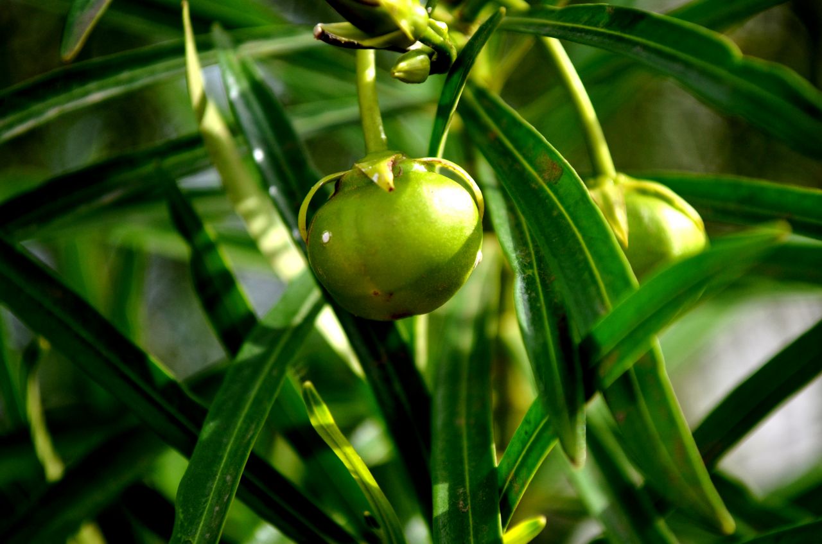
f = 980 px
The green sepal near 380,167 lies at a distance from the narrow green leaf near 359,333 of about 0.061m.
The image puts the narrow green leaf near 359,333 at a depth of 0.239m.
The green sepal near 380,167 is at a depth of 0.190m.
Of the curved leaf near 594,297 and the fruit stem near 584,114, the camera is closer to the curved leaf.
Checking the green fruit near 395,241 against the point at 130,79, the one with less depth is the green fruit near 395,241.
In camera coordinates, the point at 398,181 has a depth of 0.191m.
